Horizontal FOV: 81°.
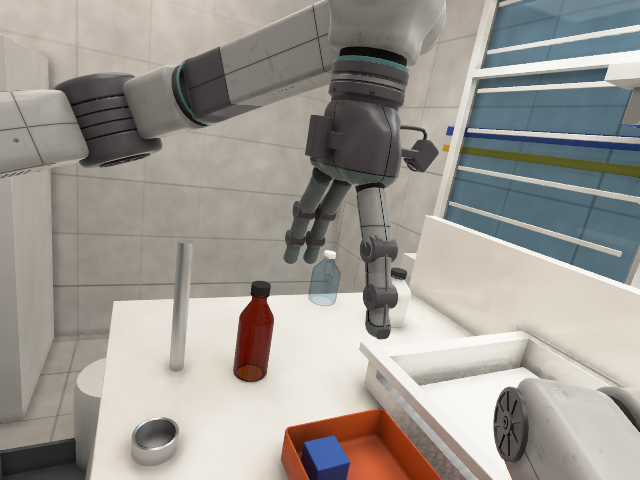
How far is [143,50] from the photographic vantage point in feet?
6.071

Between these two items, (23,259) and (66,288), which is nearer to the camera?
(23,259)

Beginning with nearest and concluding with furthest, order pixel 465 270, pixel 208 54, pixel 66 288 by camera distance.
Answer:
pixel 208 54 → pixel 465 270 → pixel 66 288

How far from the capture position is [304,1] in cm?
209.1

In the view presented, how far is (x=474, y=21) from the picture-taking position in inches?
62.74

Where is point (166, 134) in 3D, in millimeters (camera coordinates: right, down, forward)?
(-187, -129, 459)

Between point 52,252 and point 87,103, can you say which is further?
point 52,252

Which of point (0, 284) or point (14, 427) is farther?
point (14, 427)

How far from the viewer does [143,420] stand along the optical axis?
0.530 m

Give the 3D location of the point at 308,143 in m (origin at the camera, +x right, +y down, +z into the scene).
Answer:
(-0.009, -0.075, 0.290)

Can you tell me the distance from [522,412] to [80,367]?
216.3 centimetres

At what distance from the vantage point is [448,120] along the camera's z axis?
170.9 centimetres

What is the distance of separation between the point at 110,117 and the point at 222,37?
182.1 cm

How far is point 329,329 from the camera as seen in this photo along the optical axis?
0.875 metres

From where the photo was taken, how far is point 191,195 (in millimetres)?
2150

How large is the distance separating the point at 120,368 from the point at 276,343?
28.7 cm

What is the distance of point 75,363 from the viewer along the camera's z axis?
1.888 metres

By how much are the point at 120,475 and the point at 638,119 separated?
1277 mm

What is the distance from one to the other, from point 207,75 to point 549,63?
4.145 ft

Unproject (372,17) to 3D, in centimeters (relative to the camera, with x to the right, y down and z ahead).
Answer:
(3.5, -15.0, 25.3)

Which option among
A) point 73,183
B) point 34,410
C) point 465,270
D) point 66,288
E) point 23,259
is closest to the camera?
point 465,270

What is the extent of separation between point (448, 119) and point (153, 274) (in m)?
1.794

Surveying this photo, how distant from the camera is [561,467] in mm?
189
